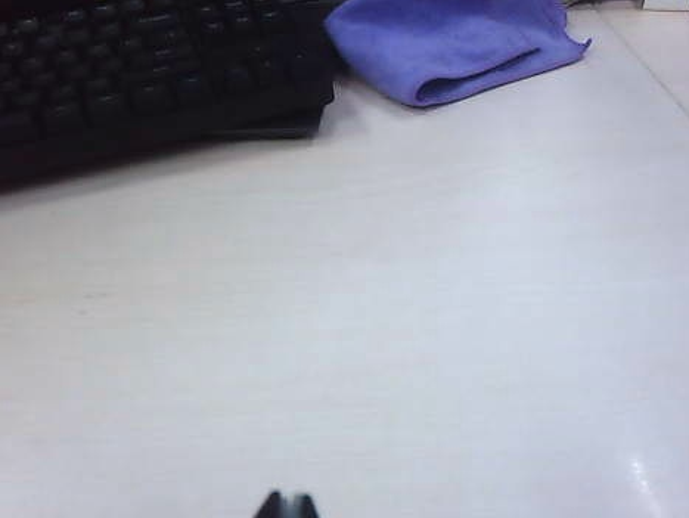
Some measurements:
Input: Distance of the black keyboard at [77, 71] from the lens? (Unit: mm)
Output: 393 mm.
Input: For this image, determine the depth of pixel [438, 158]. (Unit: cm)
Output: 38.8 cm.
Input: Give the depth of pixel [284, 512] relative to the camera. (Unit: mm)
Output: 225 mm.
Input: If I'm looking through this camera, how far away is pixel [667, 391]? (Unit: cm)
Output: 25.4 cm.
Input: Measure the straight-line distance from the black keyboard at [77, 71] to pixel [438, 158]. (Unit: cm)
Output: 21.8 cm.
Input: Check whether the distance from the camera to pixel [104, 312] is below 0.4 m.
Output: Yes.
